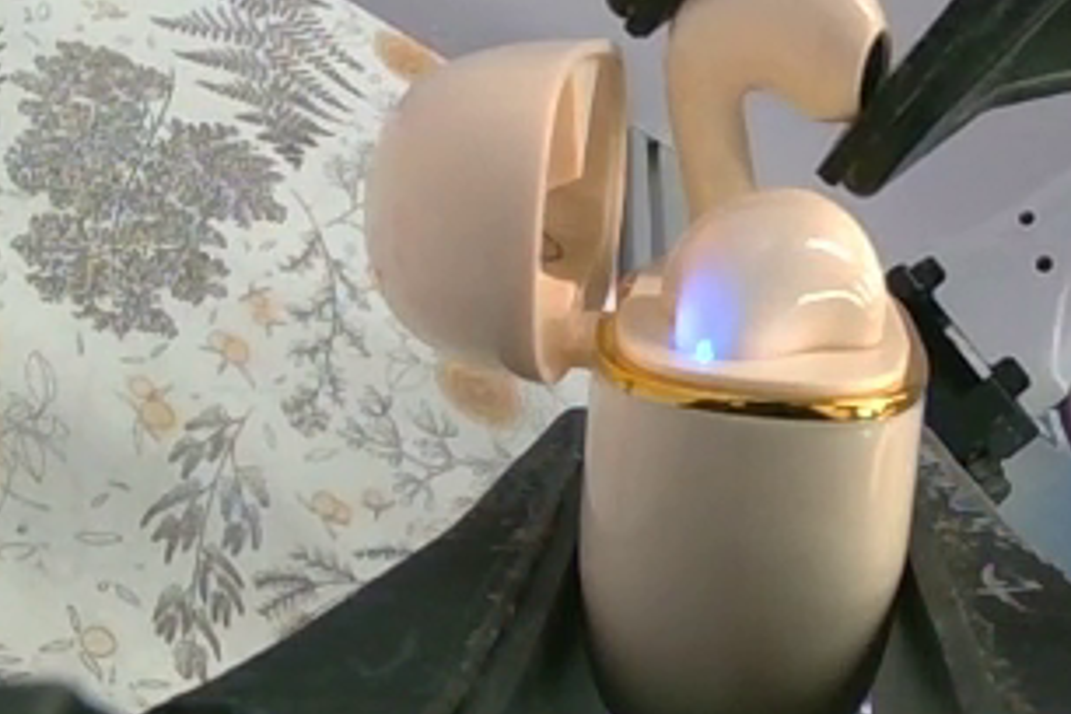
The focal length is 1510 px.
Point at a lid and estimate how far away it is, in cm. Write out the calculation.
Position in the image: (498, 155)
Opposite edges: (495, 50), (495, 362)
Apparent size = 362 - 50 = 312 px
True size ≈ 2.0 cm
Distance = focal length * true size / apparent size = 1510 * 2.0 / 312 = 9.7 cm
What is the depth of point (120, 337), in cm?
48.4
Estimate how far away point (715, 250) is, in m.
0.10
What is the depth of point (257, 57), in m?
0.65
